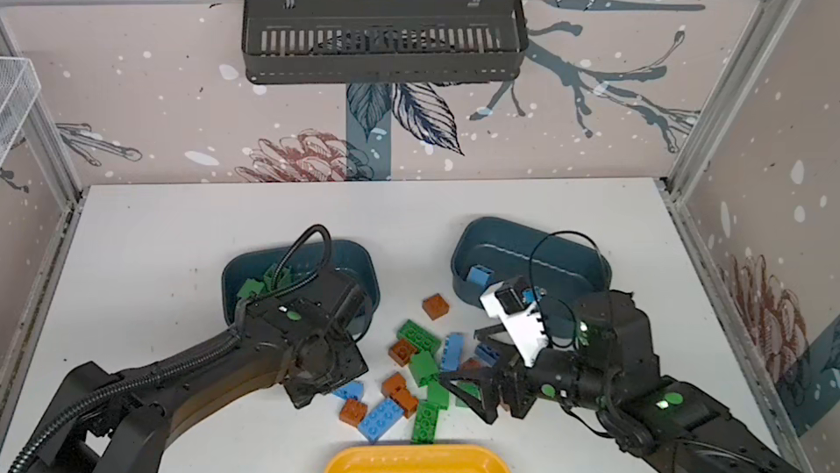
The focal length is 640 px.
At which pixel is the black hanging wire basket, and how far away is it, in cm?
(338, 36), 110.0 cm
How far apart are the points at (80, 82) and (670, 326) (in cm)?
108.3
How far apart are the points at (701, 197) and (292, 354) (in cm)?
99.2
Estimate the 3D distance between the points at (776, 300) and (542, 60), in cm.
53.8
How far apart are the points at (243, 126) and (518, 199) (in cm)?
54.5
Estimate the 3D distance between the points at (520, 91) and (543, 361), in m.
0.614
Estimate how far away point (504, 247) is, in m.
1.142
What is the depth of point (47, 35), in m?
1.048
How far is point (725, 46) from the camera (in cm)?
107.0
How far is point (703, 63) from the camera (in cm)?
109.2
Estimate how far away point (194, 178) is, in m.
1.288
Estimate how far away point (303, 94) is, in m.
1.151
